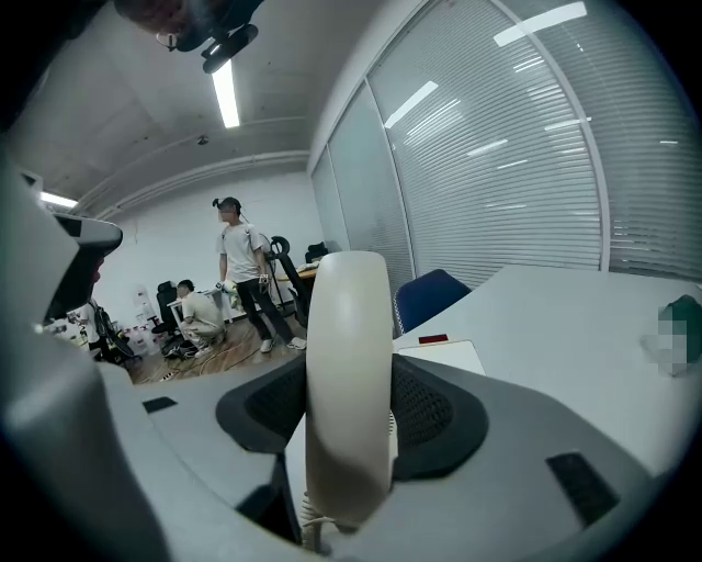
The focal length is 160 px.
Under 200 cm from the camera, point <203, 236>? Answer yes or no. -> no
What distance separates point <315, 195> from the camera? -> Close to 293 cm.
Is it the case that point <290, 227> lies farther from the camera than point <214, 367>? Answer yes or no. -> yes
Let me know how far beyond point <392, 176> point <259, 317> sits along the viewing direction. -> Point <259, 317> sits 68 cm further back.
